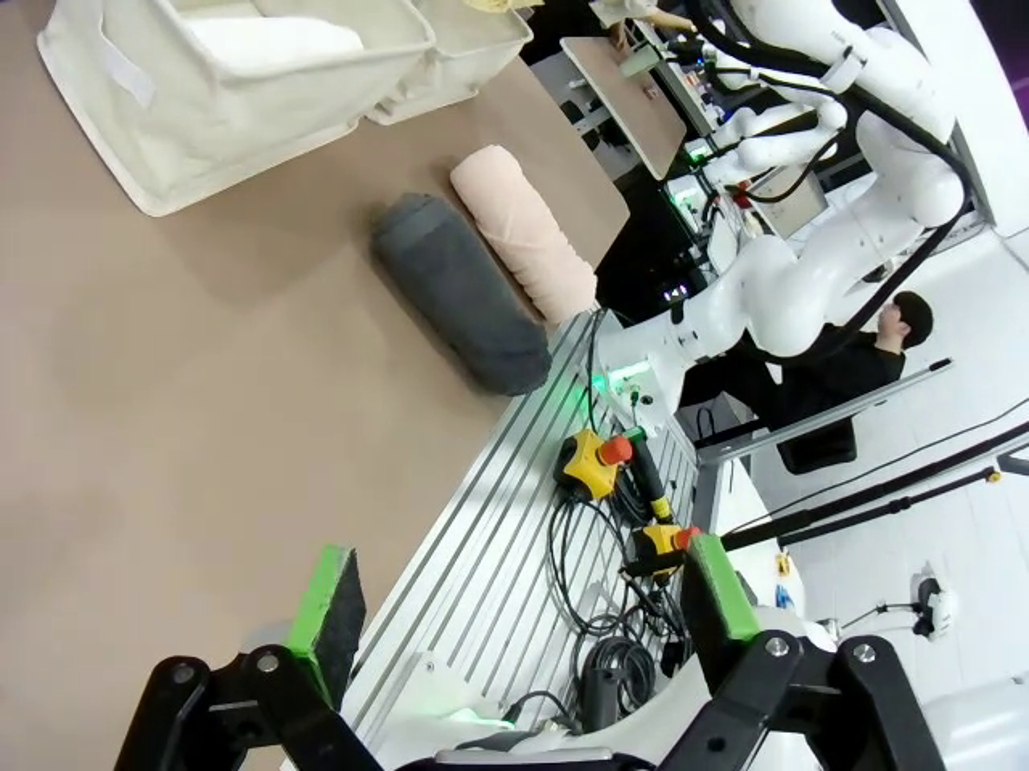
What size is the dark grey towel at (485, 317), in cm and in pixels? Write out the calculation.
Actual size: about 20.6 cm
Edge pixels: (392, 206), (541, 383)
Apparent size = sqrt((541 - 392)^2 + (383 - 206)^2) = 231 px
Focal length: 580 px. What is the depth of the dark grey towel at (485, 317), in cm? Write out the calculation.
Depth = focal length * actual size / apparent size = 580 * 20.6 / 231 = 51.7 cm
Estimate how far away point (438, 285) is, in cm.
48.5
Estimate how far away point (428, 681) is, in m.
0.533
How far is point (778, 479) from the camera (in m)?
2.697
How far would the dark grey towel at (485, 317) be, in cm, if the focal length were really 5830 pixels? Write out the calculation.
Depth = focal length * actual size / apparent size = 5830 * 20.6 / 231 = 519.9 cm
